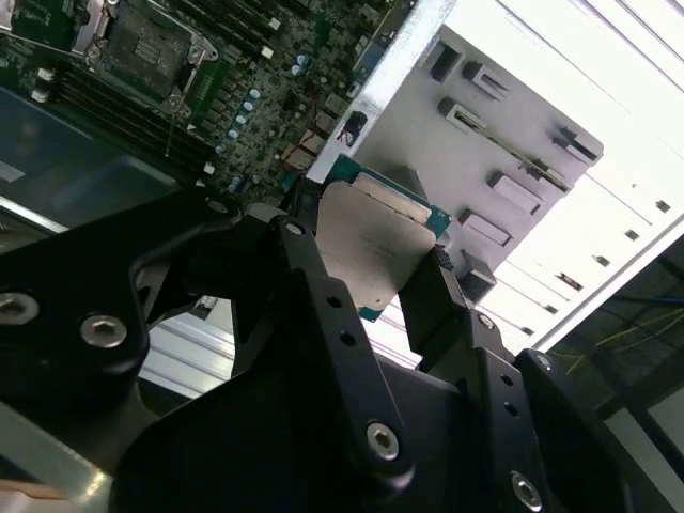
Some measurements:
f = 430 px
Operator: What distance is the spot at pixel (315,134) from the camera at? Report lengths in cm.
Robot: roughly 36.0 centimetres
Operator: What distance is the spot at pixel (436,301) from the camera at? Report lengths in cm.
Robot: roughly 13.6 centimetres
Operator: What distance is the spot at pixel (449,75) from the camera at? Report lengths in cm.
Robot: roughly 34.1 centimetres
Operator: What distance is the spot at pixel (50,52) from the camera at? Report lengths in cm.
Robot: roughly 35.1 centimetres
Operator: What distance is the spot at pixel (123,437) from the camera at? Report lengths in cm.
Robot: roughly 5.9 centimetres
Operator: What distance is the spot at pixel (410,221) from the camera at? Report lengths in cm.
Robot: roughly 14.4 centimetres
